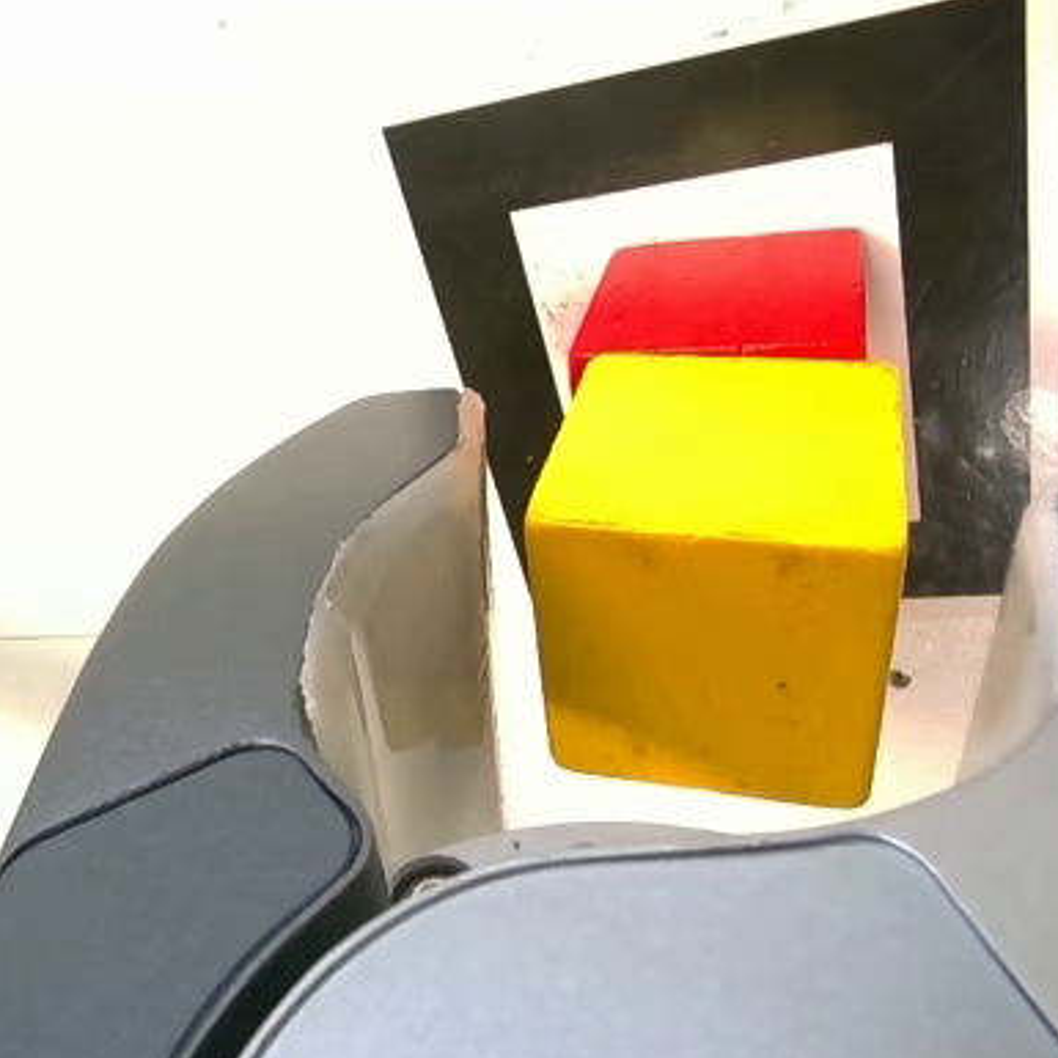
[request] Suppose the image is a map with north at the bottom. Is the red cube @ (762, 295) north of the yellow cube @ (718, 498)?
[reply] no
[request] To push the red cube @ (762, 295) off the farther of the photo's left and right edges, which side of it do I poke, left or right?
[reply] right
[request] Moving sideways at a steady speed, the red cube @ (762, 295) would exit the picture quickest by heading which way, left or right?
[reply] right
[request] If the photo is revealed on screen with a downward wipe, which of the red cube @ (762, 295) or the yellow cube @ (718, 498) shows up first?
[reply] the red cube
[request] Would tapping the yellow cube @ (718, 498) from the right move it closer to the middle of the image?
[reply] yes
